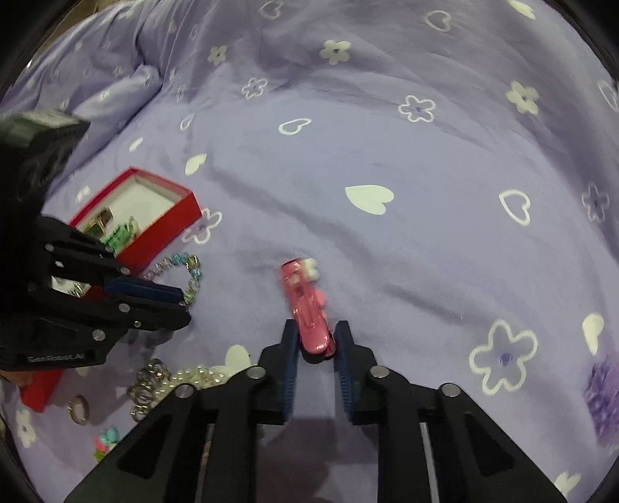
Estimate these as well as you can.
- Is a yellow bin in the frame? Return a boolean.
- false
- The point at (439, 377) closer than the point at (115, 242)? Return a boolean.
- true
- How much distance lies between the point at (189, 84) and the pink hair clip near (305, 305), point to point in millimetres?
- Around 520 mm.
- How far back from the lens is the point at (139, 158) in millimetres?
- The camera is 304 mm from the point at (139, 158).
